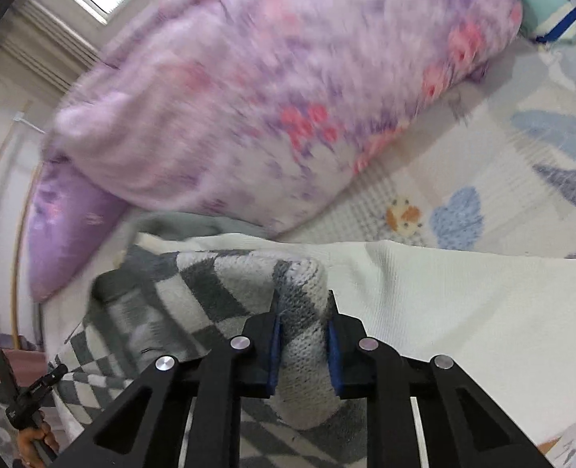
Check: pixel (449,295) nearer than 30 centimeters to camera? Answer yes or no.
Yes.
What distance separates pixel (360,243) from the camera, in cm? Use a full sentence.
Pixel (360,243) appears at a camera distance of 24.0 centimeters.
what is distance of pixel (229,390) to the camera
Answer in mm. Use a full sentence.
The z-distance from the camera to pixel (229,390) is 58 millimeters.
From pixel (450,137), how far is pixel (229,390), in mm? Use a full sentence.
From pixel (450,137) to pixel (229,390) it is 328 millimeters.
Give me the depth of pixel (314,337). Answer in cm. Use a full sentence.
In camera coordinates, pixel (314,337) has a depth of 9.7 centimeters.
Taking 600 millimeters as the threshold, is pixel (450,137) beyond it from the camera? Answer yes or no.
No.
